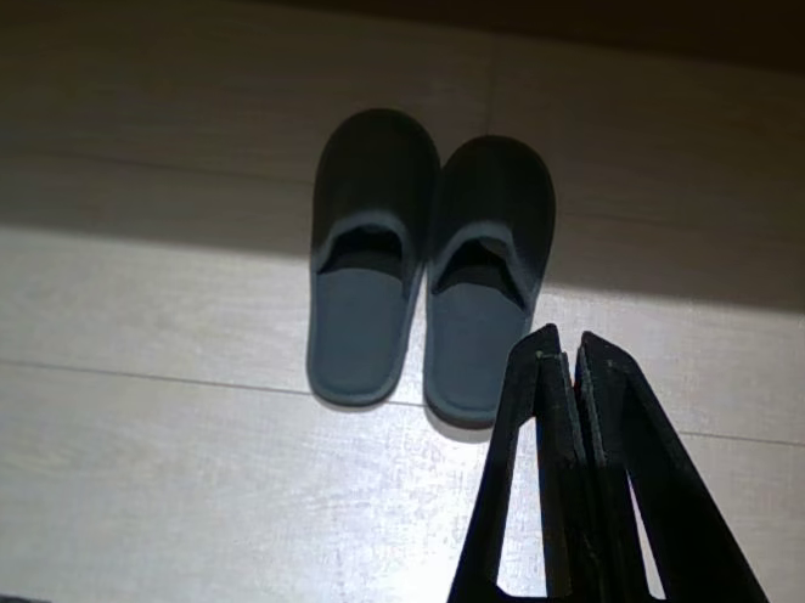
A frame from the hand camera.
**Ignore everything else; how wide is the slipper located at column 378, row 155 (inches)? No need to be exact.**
About 4 in

